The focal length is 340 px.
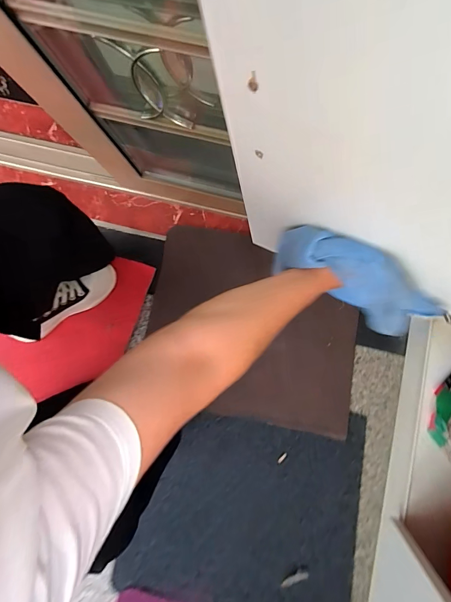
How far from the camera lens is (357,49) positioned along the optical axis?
0.976 feet

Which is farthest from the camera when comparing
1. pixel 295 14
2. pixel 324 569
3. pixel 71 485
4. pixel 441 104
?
pixel 324 569

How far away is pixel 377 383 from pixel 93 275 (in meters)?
0.67

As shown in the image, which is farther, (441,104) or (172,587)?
(172,587)

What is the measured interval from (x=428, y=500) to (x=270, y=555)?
1.086 ft

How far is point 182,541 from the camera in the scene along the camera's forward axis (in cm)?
75.9

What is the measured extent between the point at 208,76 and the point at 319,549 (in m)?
0.90

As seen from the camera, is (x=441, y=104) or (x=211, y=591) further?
(x=211, y=591)

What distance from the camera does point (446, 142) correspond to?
36.2cm

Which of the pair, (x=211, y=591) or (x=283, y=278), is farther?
(x=211, y=591)

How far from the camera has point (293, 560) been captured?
2.362ft

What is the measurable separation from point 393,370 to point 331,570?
401 mm

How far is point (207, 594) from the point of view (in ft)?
2.43

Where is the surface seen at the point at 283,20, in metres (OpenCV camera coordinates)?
(0.053, -0.255, 0.270)

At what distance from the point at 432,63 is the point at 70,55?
0.51m

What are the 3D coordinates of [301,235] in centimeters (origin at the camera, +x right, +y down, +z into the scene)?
(10.6, -9.4, 44.0)

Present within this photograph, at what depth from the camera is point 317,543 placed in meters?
0.72

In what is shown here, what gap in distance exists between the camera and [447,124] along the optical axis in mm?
347

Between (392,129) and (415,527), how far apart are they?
639 millimetres

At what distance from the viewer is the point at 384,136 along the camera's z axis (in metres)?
0.38

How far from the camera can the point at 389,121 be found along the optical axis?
0.36 m

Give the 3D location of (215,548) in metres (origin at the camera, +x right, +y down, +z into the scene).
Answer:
(-0.009, 0.484, 0.752)

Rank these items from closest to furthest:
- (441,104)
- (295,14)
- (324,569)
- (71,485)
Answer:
(71,485) < (295,14) < (441,104) < (324,569)
